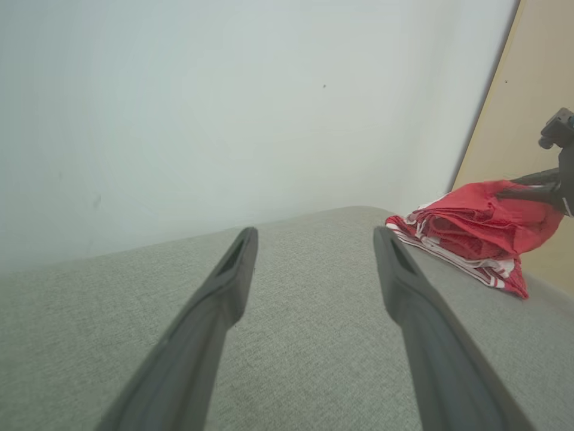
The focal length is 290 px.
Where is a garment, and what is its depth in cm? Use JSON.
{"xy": [472, 228], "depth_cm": 35.5}
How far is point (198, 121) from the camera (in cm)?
43.4
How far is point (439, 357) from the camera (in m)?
0.07
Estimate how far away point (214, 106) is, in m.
0.44
